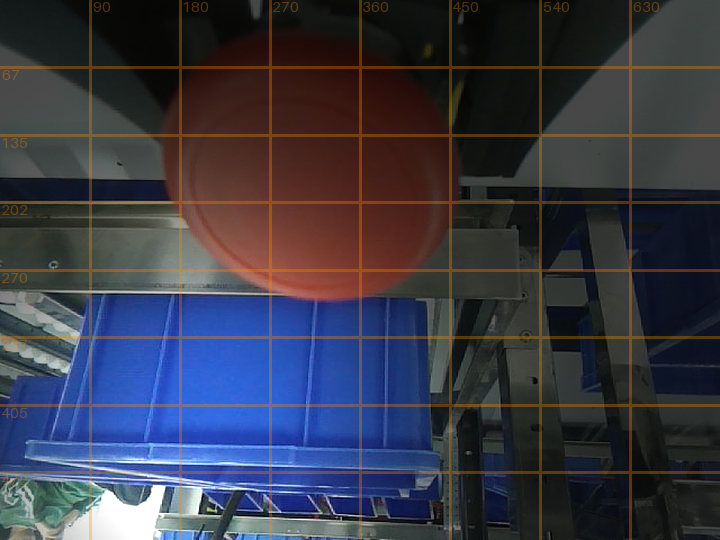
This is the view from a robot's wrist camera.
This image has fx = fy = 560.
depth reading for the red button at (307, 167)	7.8 centimetres.
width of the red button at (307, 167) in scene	4.4 centimetres.
